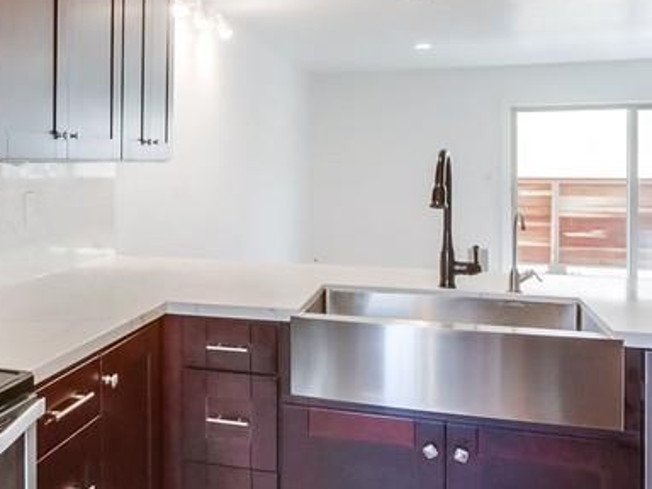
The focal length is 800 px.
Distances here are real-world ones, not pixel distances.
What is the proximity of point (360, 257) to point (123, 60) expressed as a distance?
610 centimetres

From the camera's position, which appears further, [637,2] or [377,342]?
[637,2]

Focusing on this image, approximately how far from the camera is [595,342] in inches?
93.1

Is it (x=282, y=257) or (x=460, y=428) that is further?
(x=282, y=257)

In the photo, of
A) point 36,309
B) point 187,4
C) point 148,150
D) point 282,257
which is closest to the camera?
point 36,309

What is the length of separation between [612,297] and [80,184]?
185 centimetres

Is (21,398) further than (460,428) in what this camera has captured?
No

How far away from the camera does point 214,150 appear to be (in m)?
5.10

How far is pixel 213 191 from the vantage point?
199 inches

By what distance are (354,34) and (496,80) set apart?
251cm

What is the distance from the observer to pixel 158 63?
3.09 meters

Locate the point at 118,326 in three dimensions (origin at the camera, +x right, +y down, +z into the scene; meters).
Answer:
(-0.54, 0.22, 2.04)

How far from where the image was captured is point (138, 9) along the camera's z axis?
2809 millimetres

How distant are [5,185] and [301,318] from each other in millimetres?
1037

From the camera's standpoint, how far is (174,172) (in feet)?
13.8

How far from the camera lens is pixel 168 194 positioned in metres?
4.12

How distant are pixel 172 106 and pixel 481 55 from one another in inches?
180

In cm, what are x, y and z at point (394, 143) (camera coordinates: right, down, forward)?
(62, -103, 843)

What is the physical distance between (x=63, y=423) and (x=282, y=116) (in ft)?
18.7

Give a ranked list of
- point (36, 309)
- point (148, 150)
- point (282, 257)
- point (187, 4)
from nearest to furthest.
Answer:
point (36, 309), point (148, 150), point (187, 4), point (282, 257)

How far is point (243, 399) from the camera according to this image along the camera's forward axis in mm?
2481

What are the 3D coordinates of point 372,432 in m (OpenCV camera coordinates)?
(0.11, 0.53, 2.45)

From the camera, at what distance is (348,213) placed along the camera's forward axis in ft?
28.2
